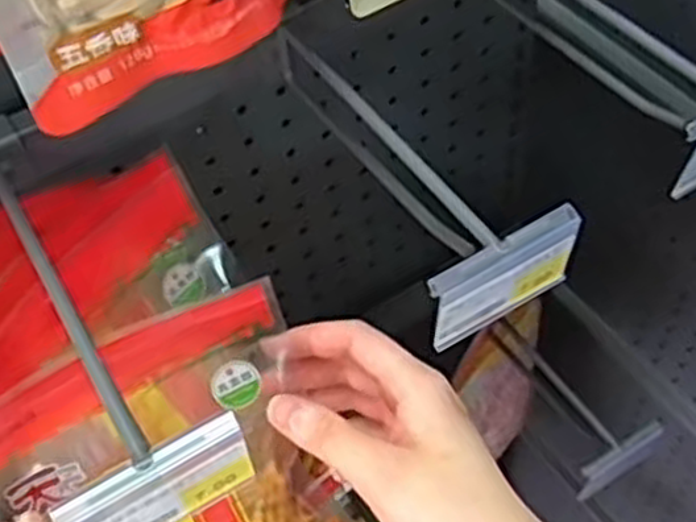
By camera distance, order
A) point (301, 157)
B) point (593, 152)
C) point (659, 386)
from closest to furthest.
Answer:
point (301, 157)
point (593, 152)
point (659, 386)

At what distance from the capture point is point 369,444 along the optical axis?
0.37 m

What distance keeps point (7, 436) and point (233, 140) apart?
221 mm

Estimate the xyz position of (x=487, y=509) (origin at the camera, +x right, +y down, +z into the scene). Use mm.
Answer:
(53, 95, 360)

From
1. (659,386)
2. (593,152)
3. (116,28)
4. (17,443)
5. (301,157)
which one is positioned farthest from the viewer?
(659,386)

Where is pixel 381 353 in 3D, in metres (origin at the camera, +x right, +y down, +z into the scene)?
(0.014, 0.039, 0.390)

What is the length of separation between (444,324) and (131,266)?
14.7cm

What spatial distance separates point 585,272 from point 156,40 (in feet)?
2.02

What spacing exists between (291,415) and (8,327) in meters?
0.12

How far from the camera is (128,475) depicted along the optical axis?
290mm

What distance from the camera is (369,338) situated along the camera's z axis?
39.5cm

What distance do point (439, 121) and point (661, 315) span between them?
0.31 metres

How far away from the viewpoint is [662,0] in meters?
0.63

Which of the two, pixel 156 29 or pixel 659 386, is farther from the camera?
pixel 659 386

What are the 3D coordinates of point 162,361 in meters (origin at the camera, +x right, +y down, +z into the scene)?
(-0.074, 0.040, 0.379)

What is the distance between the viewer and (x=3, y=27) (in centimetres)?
30.0

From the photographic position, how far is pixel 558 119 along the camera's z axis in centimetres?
76.4

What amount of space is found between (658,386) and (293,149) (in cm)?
47.6

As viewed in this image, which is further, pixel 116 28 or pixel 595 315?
pixel 595 315

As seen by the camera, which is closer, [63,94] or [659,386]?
[63,94]

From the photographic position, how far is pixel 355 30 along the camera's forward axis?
523mm

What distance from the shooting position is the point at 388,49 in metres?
0.55

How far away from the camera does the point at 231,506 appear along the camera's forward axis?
399 millimetres
